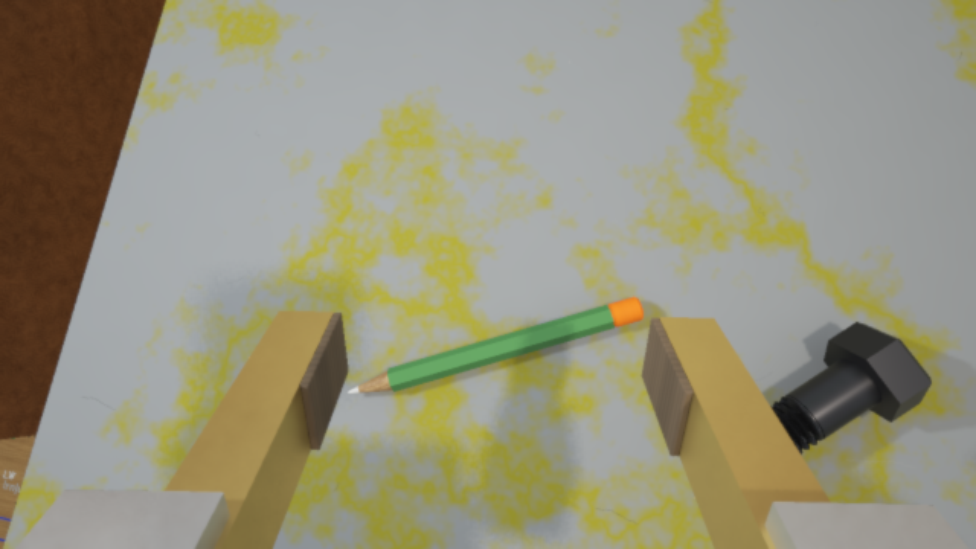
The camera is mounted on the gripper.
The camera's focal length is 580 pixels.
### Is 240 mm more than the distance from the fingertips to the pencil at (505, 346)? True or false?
True

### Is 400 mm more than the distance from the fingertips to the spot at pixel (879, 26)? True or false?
True

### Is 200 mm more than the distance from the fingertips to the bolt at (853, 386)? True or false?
True

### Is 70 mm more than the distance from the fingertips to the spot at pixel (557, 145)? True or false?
False

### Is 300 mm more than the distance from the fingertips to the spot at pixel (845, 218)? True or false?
True

